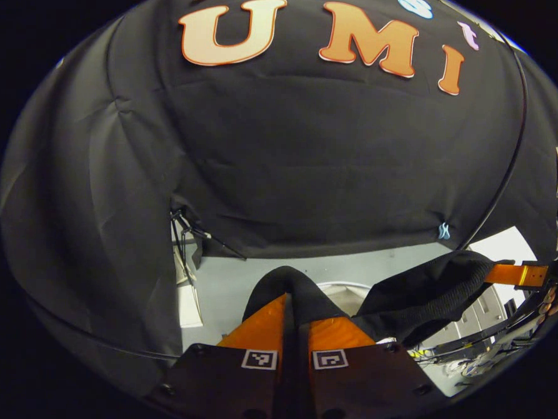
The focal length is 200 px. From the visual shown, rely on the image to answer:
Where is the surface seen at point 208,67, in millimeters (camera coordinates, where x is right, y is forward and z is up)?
(-232, 435, 492)

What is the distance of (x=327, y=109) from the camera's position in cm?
55.7

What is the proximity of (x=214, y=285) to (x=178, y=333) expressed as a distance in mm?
393

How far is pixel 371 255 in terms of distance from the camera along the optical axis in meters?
1.163

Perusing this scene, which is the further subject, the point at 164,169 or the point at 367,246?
the point at 367,246

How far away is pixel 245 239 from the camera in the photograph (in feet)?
3.558

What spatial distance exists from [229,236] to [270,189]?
43.9cm

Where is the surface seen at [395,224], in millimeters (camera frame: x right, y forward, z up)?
(677, 1019, -100)

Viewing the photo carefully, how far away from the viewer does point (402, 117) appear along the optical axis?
554 millimetres

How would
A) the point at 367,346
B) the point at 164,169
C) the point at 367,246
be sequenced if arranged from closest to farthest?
the point at 367,346 < the point at 164,169 < the point at 367,246

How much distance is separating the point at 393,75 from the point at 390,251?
3.909ft

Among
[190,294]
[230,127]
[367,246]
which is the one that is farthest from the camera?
[367,246]

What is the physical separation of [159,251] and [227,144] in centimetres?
60.2

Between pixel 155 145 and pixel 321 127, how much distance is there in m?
0.626

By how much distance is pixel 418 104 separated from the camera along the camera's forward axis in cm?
50.2

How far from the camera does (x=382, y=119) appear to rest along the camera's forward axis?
0.568 meters

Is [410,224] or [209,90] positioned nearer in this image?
[209,90]

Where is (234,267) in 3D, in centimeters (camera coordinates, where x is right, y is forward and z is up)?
(-26.1, 109.4, -38.3)

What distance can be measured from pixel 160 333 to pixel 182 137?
3.122 ft

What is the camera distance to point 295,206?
89.3cm

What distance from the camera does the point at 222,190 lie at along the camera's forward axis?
2.722ft

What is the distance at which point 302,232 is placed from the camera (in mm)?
1034
